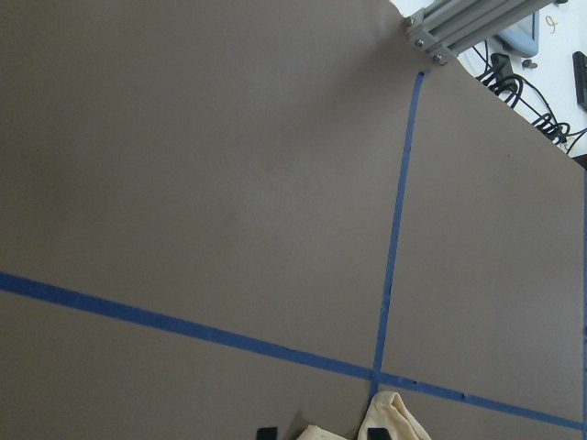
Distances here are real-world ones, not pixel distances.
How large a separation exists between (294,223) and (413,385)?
0.20m

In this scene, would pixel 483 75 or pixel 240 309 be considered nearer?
pixel 240 309

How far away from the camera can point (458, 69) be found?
54.4 cm

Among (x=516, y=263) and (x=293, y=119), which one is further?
(x=516, y=263)

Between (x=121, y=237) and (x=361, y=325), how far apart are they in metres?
0.22

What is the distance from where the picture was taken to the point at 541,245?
58.2 cm

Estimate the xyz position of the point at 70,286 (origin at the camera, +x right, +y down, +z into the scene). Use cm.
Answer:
(-13.8, 4.0, 26.4)

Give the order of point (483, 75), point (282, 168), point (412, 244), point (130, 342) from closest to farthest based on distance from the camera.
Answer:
point (130, 342) → point (282, 168) → point (412, 244) → point (483, 75)

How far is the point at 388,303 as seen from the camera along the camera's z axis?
0.40 m

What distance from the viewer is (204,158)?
32.8cm

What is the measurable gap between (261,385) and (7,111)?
0.25 m

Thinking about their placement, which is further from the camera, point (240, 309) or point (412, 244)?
point (412, 244)

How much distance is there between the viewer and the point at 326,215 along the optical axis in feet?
1.26

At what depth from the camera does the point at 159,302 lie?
11.40 inches

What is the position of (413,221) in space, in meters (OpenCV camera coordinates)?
(0.125, -0.001, 0.447)

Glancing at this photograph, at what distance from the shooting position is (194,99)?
33.2 cm

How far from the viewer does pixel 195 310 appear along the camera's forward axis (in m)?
0.30

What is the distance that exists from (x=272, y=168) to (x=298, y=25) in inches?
5.91

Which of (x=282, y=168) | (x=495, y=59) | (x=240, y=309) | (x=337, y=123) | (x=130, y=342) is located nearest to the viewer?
(x=130, y=342)

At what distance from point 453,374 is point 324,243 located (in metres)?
0.20

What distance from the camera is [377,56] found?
18.15 inches

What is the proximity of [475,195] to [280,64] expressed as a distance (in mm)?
289

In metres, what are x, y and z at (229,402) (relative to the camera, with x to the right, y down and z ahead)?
(-0.046, 0.129, 0.306)
